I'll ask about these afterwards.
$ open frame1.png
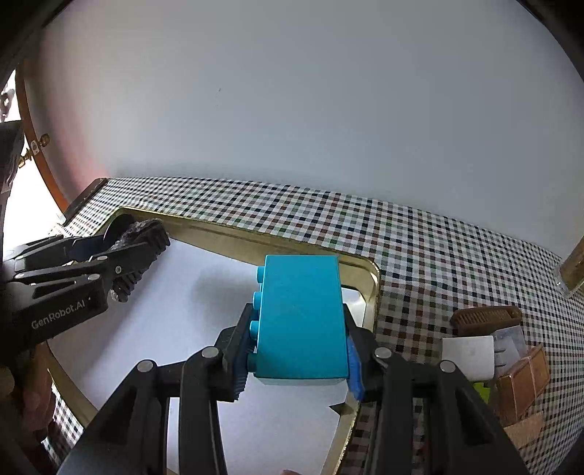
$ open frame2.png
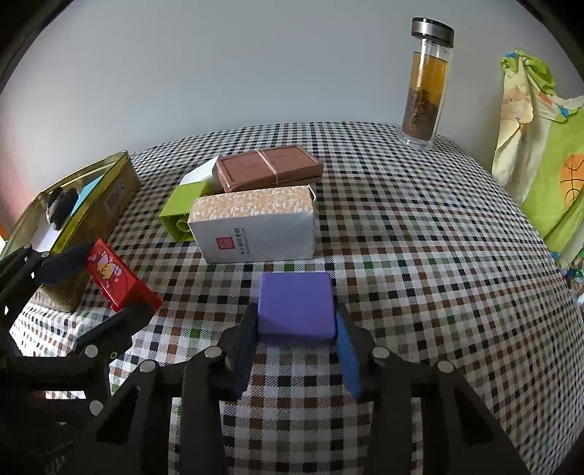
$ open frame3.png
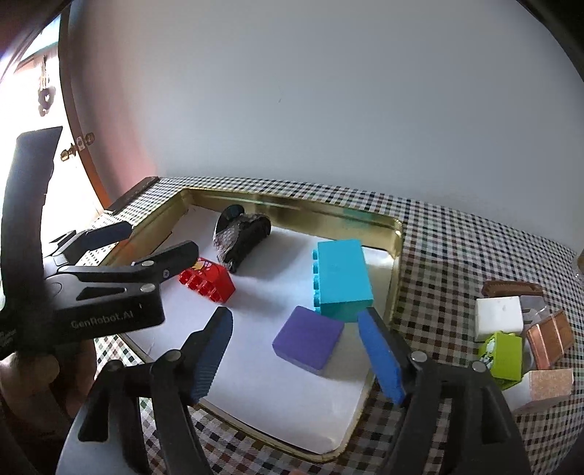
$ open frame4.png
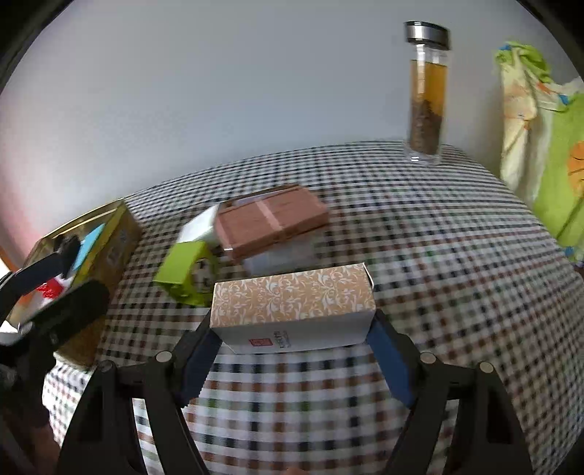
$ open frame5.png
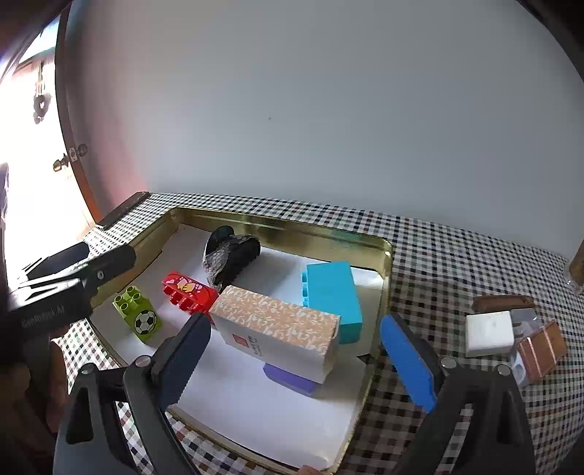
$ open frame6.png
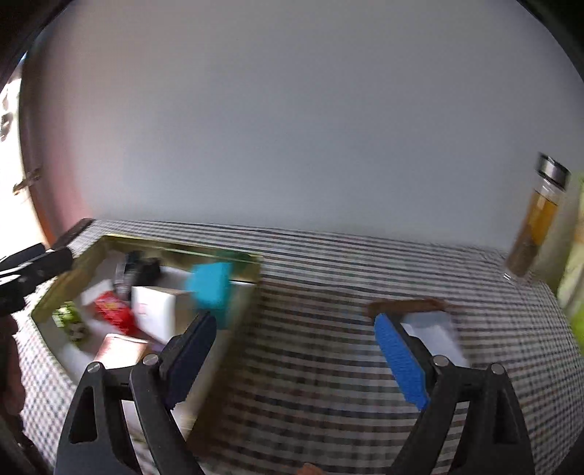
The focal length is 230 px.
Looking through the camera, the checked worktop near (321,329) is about 7.6 inches away.
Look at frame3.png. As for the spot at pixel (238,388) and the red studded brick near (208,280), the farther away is the red studded brick near (208,280).
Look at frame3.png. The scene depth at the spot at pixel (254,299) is 7.4 inches.
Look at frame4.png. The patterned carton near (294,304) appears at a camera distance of 3.6 inches.
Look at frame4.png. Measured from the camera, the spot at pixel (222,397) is 4.1 inches away.
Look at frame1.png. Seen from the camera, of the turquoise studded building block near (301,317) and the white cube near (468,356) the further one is the white cube.
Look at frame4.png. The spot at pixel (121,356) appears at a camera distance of 4.7 inches.
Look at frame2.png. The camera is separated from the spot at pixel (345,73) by 10.5 inches.
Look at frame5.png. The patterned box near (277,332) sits 4.3 inches from the camera.
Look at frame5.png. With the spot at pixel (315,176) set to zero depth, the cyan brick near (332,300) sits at -6.9 inches.
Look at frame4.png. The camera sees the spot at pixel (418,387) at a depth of 2.2 inches.
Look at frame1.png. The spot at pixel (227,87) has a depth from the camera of 8.5 inches.
